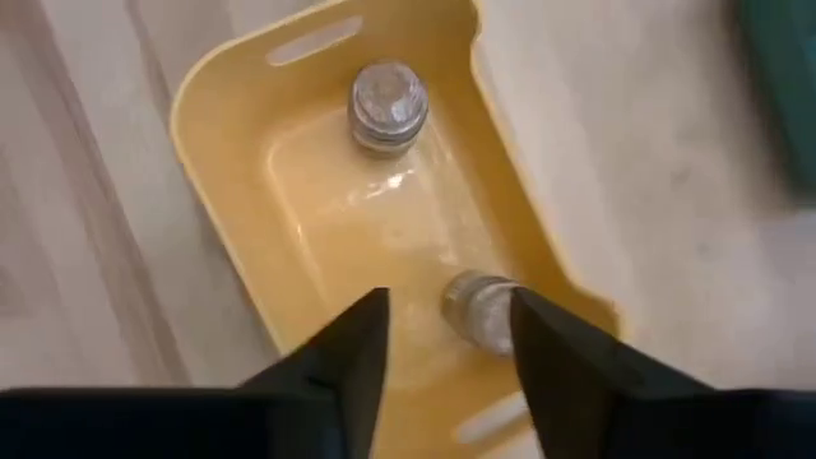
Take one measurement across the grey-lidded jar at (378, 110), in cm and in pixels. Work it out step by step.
Actual size ~ 3.7 cm
Edges: (348, 110), (427, 110)
Size in pixels = 427 - 348 = 79 px
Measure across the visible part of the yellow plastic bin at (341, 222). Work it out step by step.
Actual size ~ 14.3 cm
Edges: (250, 294), (516, 173)
Size in pixels = sqrt((516 - 250)**2 + (294 - 173)**2) = 292 px
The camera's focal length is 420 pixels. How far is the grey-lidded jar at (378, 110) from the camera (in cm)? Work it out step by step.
Distance from the camera = focal length * actual size / size in pixels = 420 * 3.7 / 79 = 19.7 cm
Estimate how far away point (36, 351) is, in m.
0.23
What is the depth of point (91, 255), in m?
0.23
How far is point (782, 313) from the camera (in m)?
0.28
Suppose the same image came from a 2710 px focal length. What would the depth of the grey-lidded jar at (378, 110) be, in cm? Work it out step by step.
Distance from the camera = focal length * actual size / size in pixels = 2710 * 3.7 / 79 = 126.9 cm
